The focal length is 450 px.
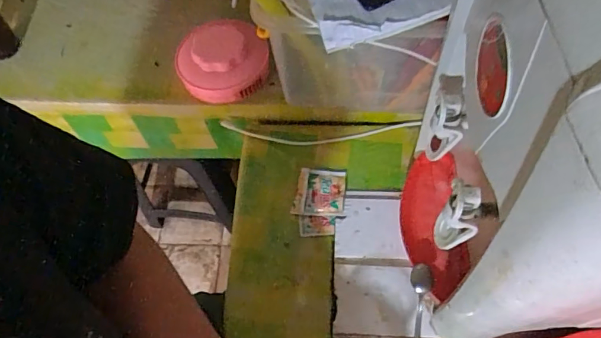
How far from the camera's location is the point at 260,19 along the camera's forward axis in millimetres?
557

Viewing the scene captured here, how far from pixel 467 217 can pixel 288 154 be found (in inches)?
14.17

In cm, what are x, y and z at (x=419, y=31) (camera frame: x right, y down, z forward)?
(13.5, -15.6, 51.5)

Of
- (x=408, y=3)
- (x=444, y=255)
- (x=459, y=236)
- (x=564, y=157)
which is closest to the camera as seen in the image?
(x=564, y=157)

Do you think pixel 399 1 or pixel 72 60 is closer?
pixel 399 1

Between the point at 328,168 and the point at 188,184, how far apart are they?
92.1 centimetres

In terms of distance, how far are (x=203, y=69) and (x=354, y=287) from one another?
40.7cm

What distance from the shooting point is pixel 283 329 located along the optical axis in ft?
1.97

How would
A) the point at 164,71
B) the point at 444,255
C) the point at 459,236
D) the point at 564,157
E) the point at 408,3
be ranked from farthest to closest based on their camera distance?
the point at 164,71, the point at 444,255, the point at 408,3, the point at 459,236, the point at 564,157

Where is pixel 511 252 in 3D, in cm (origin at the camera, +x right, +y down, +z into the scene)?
(13.9, 5.5, 29.7)

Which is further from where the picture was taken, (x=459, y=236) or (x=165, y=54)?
(x=165, y=54)

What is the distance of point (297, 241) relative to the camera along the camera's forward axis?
656mm

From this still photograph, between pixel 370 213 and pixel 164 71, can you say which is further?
pixel 164 71

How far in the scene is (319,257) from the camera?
2.102ft

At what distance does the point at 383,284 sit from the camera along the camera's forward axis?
0.62 metres

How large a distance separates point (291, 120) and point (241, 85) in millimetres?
100

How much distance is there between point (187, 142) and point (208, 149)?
0.143ft

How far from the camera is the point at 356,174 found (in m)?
0.70

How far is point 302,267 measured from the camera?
2.078 feet

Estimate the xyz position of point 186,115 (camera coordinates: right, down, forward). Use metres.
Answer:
(-0.193, -0.090, 0.764)

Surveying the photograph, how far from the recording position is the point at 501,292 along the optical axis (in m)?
0.34

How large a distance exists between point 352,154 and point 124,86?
0.42 metres

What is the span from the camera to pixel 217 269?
4.690ft
